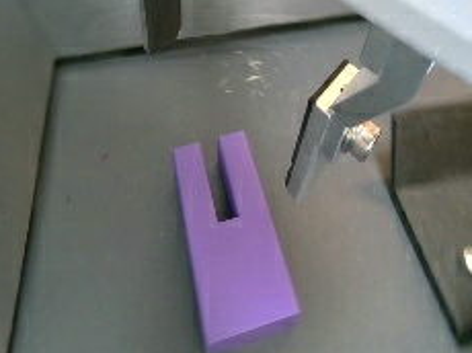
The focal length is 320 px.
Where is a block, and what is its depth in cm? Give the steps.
Location: (243, 284)
Endpoints: (190, 253), (273, 230)
Span in pixels = √((273 − 190)² + (253 − 230)²) = 86 px
Actual span ≈ 5.0 cm
Depth = focal length × actual span / span in pixels = 320 × 5.0 / 86 = 18.6 cm
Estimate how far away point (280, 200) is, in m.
0.225
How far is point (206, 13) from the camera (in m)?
0.295
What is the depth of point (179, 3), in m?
0.161
